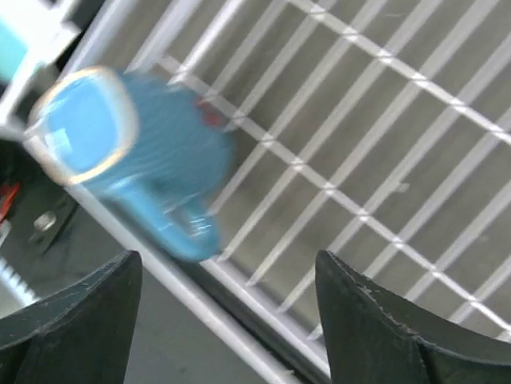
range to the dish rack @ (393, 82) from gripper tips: 213 mm.
